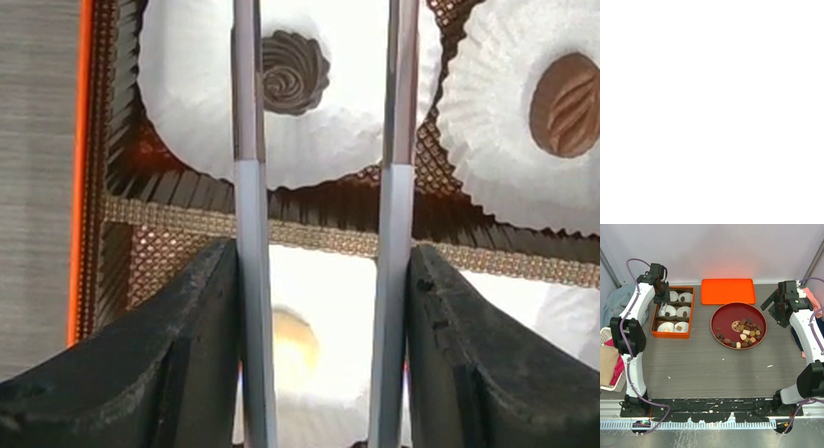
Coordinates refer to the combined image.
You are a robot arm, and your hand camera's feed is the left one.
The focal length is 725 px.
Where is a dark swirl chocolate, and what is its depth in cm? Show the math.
Location: (296, 72)
Endpoints: (295, 32), (295, 115)
Size in pixels = 115 − 32 = 83 px
Real size ≈ 2.8 cm
Distance from the camera = focal length × real size / size in pixels = 725 × 2.8 / 83 = 24.5 cm
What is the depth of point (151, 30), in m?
0.23
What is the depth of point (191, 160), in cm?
25.0
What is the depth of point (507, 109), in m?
0.26
